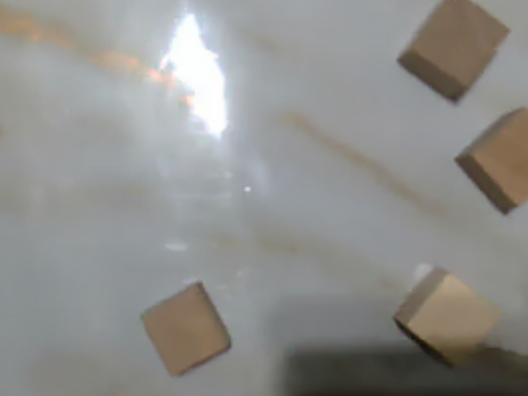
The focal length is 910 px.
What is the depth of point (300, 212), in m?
0.416
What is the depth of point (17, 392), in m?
0.430
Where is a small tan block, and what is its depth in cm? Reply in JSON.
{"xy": [183, 324], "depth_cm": 39.6}
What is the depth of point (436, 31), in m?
0.375
